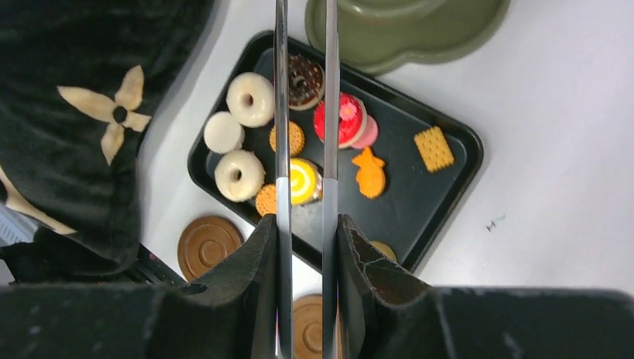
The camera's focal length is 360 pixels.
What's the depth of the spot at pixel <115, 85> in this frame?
45.6 centimeters

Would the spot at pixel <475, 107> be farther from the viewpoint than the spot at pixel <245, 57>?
nope

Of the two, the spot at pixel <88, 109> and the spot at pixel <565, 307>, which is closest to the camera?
the spot at pixel <565, 307>

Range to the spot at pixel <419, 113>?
43.1 centimeters

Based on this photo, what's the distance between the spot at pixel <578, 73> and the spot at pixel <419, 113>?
17.3 centimeters

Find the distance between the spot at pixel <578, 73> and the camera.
39.5 centimeters

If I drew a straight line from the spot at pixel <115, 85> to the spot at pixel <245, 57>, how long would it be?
17.2 centimeters

